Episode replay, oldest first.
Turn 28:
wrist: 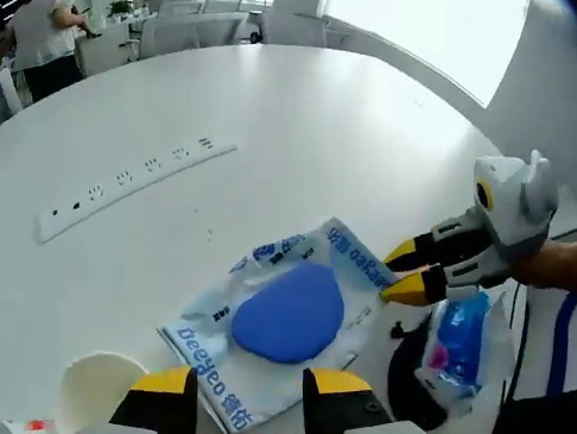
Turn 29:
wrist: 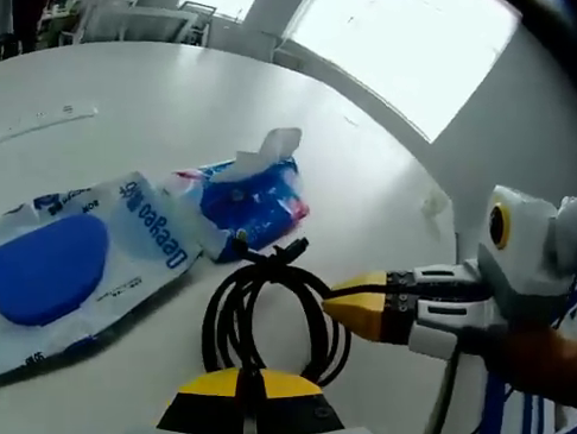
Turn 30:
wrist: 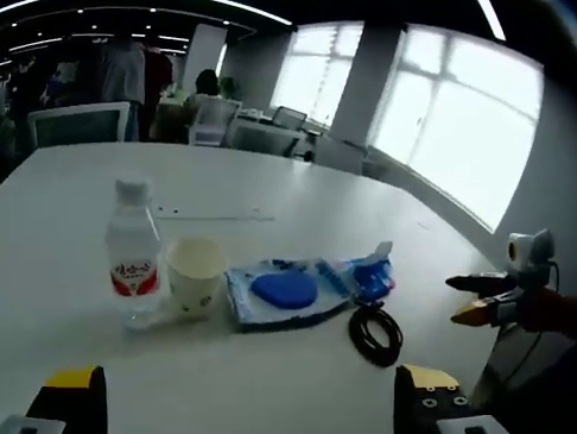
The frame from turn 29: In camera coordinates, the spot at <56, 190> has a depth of 159 millimetres.
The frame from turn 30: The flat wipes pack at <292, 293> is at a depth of 364 millimetres.
